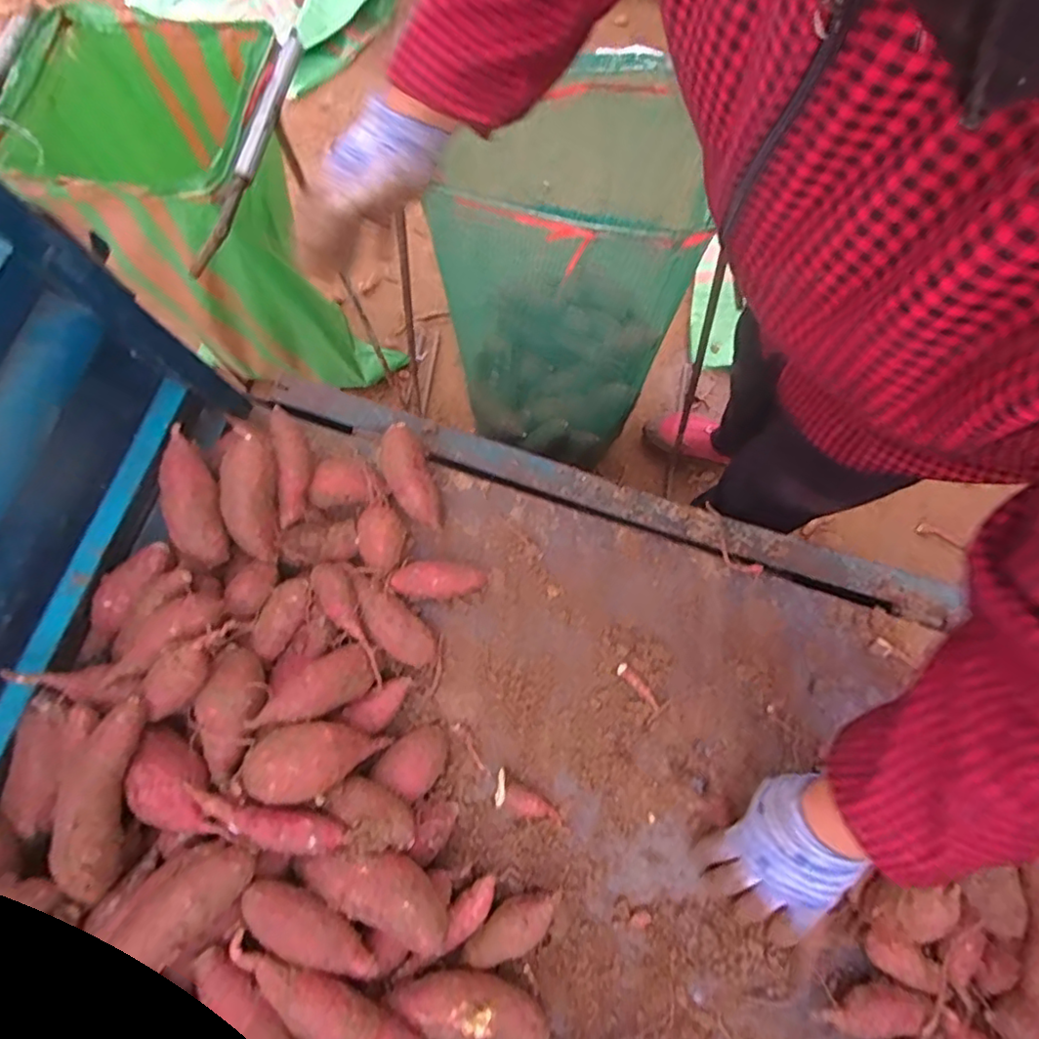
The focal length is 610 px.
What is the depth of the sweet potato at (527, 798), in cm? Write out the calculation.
Edge pixels: (497, 773), (560, 821)
Actual span ~ 7.4 cm
Apparent span = sqrt((560 - 497)**2 + (821 - 773)**2) = 79 px
Distance from the camera = focal length * actual span / apparent span = 610 * 7.4 / 79 = 57.1 cm
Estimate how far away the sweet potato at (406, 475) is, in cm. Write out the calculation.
Edge pixels: (393, 424), (433, 529)
Actual span ~ 11.9 cm
Apparent span = sqrt((433 - 393)**2 + (529 - 424)**2) = 112 px
Distance from the camera = focal length * actual span / apparent span = 610 * 11.9 / 112 = 64.8 cm
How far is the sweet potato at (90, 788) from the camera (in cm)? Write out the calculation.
Edge pixels: (124, 700), (89, 906)
Actual span ~ 16.3 cm
Apparent span = sqrt((124 - 89)**2 + (906 - 700)**2) = 209 px
Distance from the camera = focal length * actual span / apparent span = 610 * 16.3 / 209 = 47.6 cm
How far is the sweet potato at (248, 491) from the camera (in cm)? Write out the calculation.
Edge pixels: (245, 422), (253, 558)
Actual span ~ 12.9 cm
Apparent span = sqrt((253 - 245)**2 + (558 - 422)**2) = 136 px
Distance from the camera = focal length * actual span / apparent span = 610 * 12.9 / 136 = 57.9 cm
